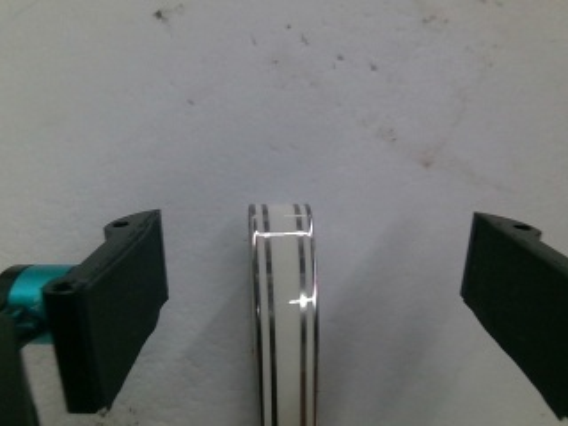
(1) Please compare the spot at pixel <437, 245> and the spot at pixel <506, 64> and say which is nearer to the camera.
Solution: spot at pixel <437, 245>
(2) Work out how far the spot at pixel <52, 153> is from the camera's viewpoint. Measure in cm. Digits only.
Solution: 12.8
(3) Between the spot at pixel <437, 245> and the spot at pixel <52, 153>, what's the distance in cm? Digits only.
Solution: 13.5
